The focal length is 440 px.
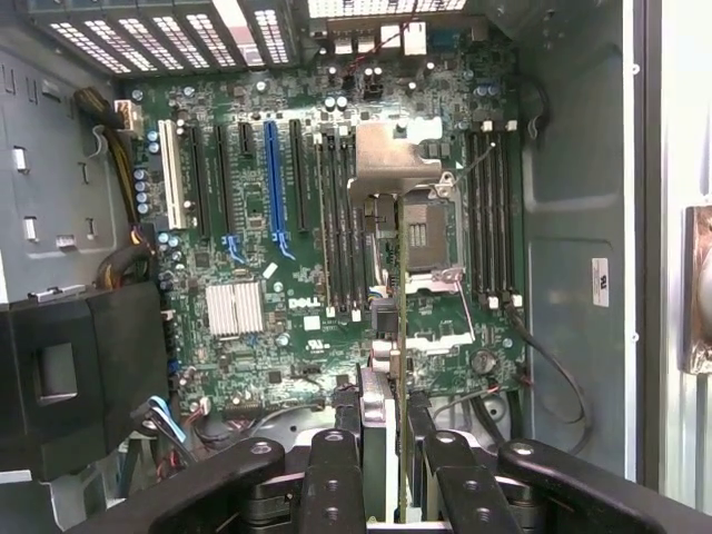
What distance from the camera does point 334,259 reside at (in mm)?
366

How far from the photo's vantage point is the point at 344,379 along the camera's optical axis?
1.245ft

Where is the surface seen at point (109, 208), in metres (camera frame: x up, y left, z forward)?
(0.049, 0.187, 0.332)

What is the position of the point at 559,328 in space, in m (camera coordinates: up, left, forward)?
(-0.042, -0.153, 0.326)

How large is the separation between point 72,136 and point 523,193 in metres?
0.342

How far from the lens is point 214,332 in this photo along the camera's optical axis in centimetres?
36.3

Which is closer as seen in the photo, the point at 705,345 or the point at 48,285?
the point at 48,285

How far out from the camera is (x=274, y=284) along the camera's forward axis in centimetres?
37.0

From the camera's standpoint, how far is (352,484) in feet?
0.274

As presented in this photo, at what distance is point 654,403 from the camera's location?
236 mm

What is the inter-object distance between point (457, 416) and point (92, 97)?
38.5 cm

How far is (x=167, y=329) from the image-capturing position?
368 mm

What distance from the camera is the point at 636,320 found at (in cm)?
23.2

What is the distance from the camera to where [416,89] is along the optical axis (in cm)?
35.8

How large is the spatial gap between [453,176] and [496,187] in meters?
0.038

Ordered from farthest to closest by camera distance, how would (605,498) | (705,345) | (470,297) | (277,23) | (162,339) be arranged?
1. (705,345)
2. (470,297)
3. (162,339)
4. (277,23)
5. (605,498)

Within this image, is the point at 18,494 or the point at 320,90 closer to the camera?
the point at 18,494

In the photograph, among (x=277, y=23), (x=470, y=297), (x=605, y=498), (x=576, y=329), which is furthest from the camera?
(x=470, y=297)

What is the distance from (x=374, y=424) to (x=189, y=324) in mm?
285

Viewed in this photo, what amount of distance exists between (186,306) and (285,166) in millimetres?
144

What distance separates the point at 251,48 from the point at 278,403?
0.928 ft

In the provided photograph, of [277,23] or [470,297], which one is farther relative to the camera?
[470,297]

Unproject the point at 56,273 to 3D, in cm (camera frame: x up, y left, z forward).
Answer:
(0.0, 18.0, 26.1)
